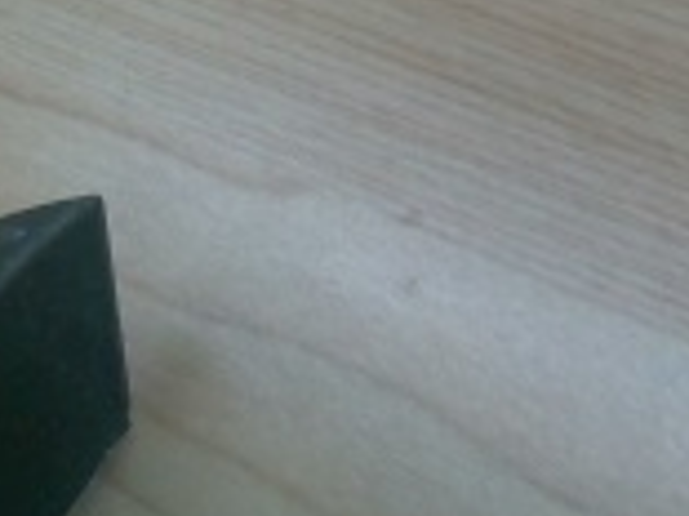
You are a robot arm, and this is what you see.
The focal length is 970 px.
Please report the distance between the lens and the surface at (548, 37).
11.2 cm.
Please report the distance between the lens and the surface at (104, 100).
11.9 cm.
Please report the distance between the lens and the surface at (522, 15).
11.4 cm.
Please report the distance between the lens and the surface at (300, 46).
11.7 cm.
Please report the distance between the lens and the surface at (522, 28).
11.3 cm.
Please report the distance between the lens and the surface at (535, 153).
10.7 cm.
